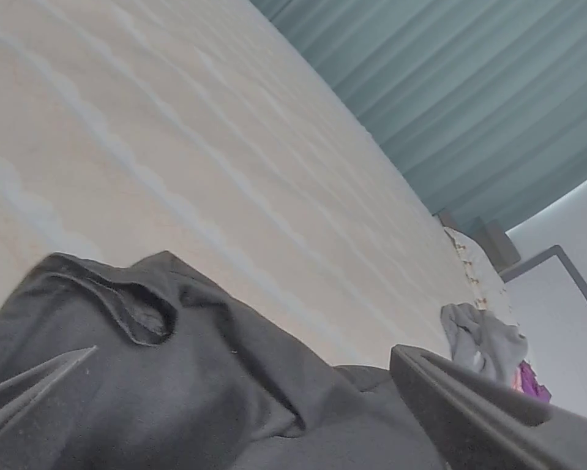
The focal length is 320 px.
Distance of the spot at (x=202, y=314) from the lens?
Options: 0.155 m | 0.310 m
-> 0.155 m
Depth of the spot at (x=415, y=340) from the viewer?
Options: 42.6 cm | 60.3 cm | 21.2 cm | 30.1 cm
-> 42.6 cm
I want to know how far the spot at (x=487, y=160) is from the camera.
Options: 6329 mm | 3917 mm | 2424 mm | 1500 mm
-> 1500 mm
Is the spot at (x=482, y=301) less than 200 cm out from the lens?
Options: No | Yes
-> Yes
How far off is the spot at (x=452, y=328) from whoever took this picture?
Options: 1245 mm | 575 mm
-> 575 mm
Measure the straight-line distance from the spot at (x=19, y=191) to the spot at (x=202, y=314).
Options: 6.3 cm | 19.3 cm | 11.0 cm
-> 11.0 cm
